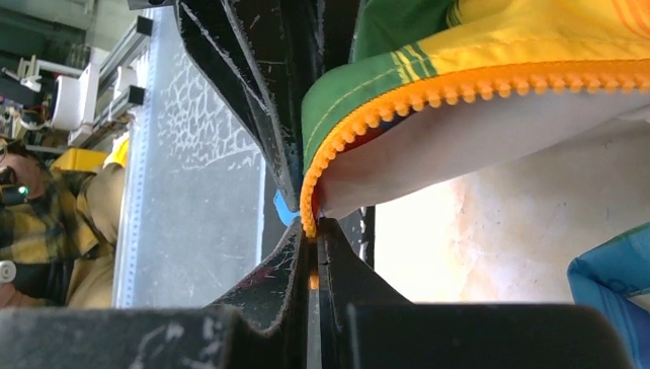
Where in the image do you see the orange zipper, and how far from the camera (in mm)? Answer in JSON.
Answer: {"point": [508, 82], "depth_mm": 89}
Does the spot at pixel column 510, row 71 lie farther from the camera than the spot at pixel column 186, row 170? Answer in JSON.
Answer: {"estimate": false}
